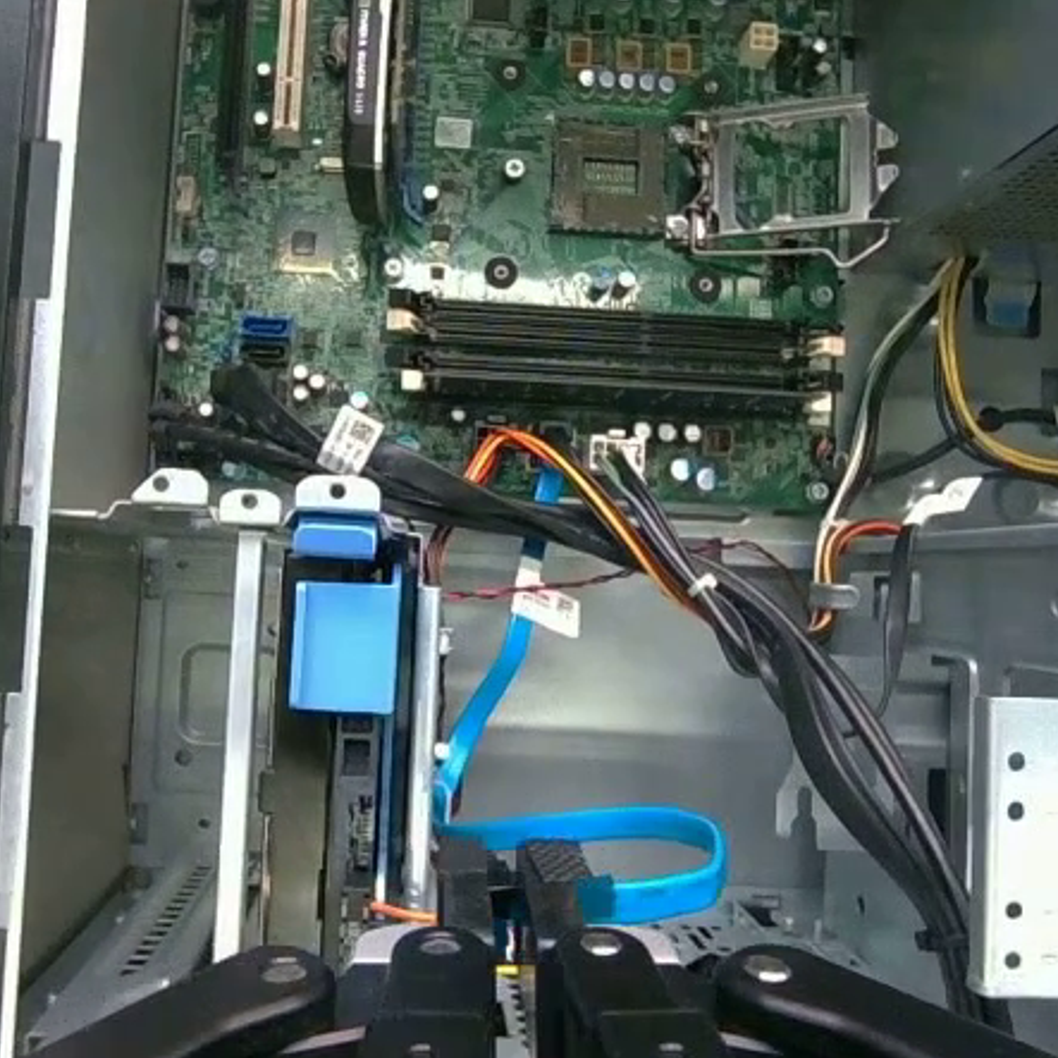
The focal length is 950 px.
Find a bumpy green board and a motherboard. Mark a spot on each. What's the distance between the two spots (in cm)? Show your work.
Bumpy green board: at (526, 22), depth ≈ 34.7 cm
Motherboard: at (500, 177), depth ≈ 34.4 cm
Difference in the image plane ≈ 6.0 cm
Depth difference = 34.7 - 34.4 = 0.3 cm
Straight-line distance = √(difference in the image plane² + depth difference²) = √(6.0² + 0.3²) = 6.0 cm
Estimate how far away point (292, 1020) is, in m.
0.101
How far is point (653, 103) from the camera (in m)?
0.347
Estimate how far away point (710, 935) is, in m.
0.325
